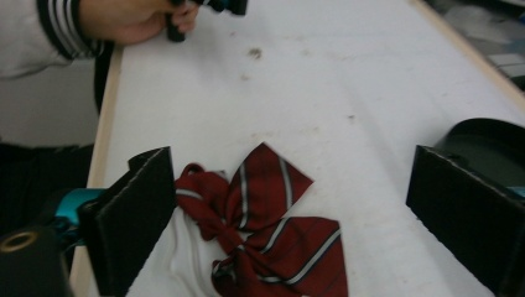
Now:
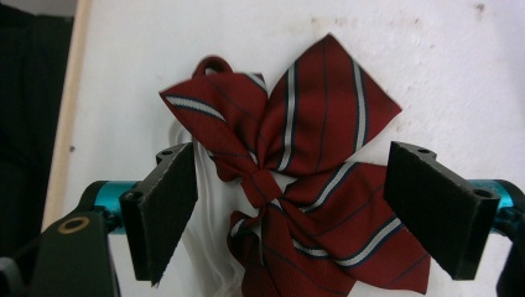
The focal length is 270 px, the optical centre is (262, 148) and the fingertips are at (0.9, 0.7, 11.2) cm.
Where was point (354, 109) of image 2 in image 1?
[282, 185]
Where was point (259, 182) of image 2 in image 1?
[228, 235]
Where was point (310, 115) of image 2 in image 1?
[256, 192]
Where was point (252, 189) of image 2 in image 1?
[224, 240]
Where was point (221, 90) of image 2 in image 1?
[199, 183]
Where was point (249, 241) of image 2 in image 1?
[226, 281]
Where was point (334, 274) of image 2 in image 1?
[286, 293]
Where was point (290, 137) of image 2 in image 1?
[246, 207]
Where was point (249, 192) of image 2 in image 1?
[222, 243]
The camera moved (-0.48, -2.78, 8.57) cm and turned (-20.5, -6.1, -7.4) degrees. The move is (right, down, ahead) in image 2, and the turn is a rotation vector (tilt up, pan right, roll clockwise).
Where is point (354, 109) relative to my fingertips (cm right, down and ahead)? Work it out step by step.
Match in image 1: (282, 185)
Lens distortion: small
With the camera's turn undone = (282, 185) rotated by (20.5, 6.1, 7.4) degrees = (313, 91)
Shift in x = 313 − 354 = -41 px
Pixels from centre = 313 − 262 = 51 px
Depth = (focal length × move right − pixels from centre × move ahead) ÷ shift = (270 × (-0.48) − 51 × 8.57) ÷ (-41) = (-129.6 − 437.07) ÷ (-41) = -566.67 ÷ (-41) = 13.8 cm
Right of the camera = (x − centre x) × depth ÷ focal length = (354 − 262) × 13.8 ÷ 270 = 4.7 cm
Down from the camera = (y − centre y) × depth ÷ focal length = (109 − 148) × 13.8 ÷ 270 = -2.0 cm
From the fingertips = (right, down, depth) − fingertips = (4.7, -2.0, 13.8) − (0.9, 0.7, 11.2) = (3.8, -2.7, 2.6) cm
Between the fingers? no
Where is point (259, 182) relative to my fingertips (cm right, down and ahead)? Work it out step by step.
Match in image 1: (228, 235)
Lens distortion: small
With the camera's turn undone = (228, 235) rotated by (20.5, 6.1, 7.4) degrees = (254, 132)
Shift in y = 132 − 182 = -50 px
Pixels from centre = 132 − 148 = -16 px
Depth = (focal length × move down − pixels from centre × move ahead) ÷ shift = (270 × (-2.78) − (-16) × 8.57) ÷ (-50) = (-750.6 − (-137.12)) ÷ (-50) = -613.48 ÷ (-50) = 12.3 cm
Right of the camera = (x − centre x) × depth ÷ focal length = (259 − 262) × 12.3 ÷ 270 = -0.1 cm
Down from the camera = (y − centre y) × depth ÷ focal length = (182 − 148) × 12.3 ÷ 270 = 1.5 cm
From the fingertips = (right, down, depth) − fingertips = (-0.1, 1.5, 12.3) − (0.9, 0.7, 11.2) = (-1.0, 0.8, 1.1) cm
Between the fingers? maybe
